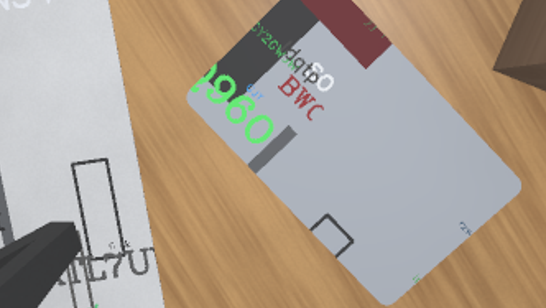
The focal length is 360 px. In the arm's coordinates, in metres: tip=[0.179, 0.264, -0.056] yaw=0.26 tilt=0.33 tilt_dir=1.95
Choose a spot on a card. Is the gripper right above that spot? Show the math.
Card: at (352, 139)
Spot straight below the gripper: (327, 202)
Gap right in the image: about 0.007 m
Gap up in the image: about 0.019 m
Image right, in the arm's axes = (cos(yaw), sin(yaw)) = (cos(0.26), sin(0.26)) = (0.966, 0.257)
Image up, in the arm's axes = (-sin(yaw), cos(yaw)) = (-0.257, 0.966)
Move = gap right * image right + gap up * image up = 0.007 * (0.966, 0.257) + 0.019 * (-0.257, 0.966) = (0.002, 0.020) m
Target = tip + move = (0.179, 0.264) + (0.002, 0.020) = (0.181, 0.284) m
Distance to move = sqrt(0.002^2 + 0.020^2) = 0.02010 m
Lined up (within 0.02 m)? 0.02010 >= 0.02, so no
